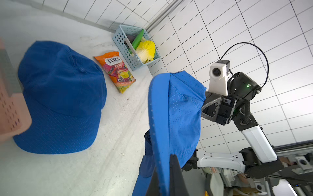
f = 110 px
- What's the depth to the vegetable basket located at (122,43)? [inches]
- Its depth is about 22.2 inches.
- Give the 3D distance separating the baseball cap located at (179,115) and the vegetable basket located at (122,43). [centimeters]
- They're about 54.5 centimeters apart.
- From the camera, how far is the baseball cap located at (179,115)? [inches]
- Roughly 6.2 inches from the viewpoint.
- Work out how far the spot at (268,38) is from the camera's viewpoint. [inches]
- Roughly 22.2 inches.
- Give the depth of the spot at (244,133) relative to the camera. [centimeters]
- Around 35.7 centimeters.
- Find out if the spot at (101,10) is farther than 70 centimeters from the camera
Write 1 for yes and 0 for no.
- 0
